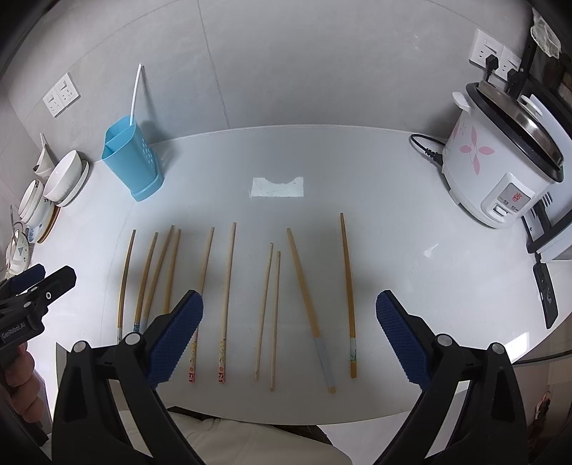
which one closer to camera, the point at 398,376 or the white counter located at 357,179?
Answer:
the point at 398,376
Distance of the point at 122,319 from camera < 0.45 m?
Answer:
yes
From where the camera sits, does the point at 227,134 lie nearer than the point at 334,395?
Answer:
no
Checking: how far is the point at 244,351 from my camera right now?
Answer:
roughly 0.248 m
